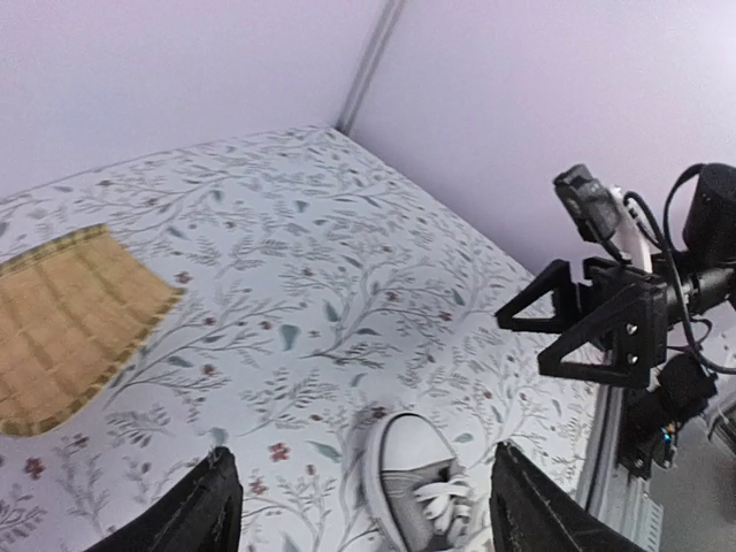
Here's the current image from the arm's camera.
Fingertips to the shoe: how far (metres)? About 0.200 metres from the shoe.
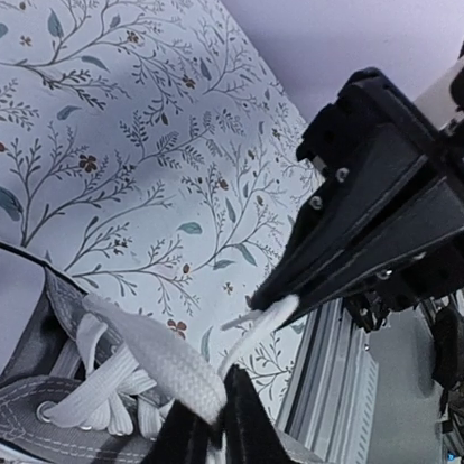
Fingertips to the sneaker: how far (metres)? About 0.074 metres from the sneaker.
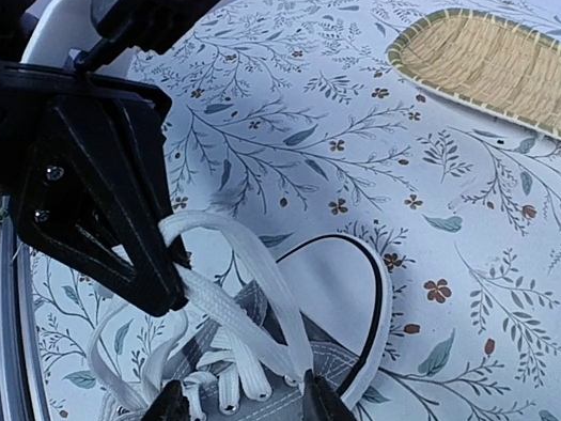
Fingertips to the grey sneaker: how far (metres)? About 0.100 metres from the grey sneaker.
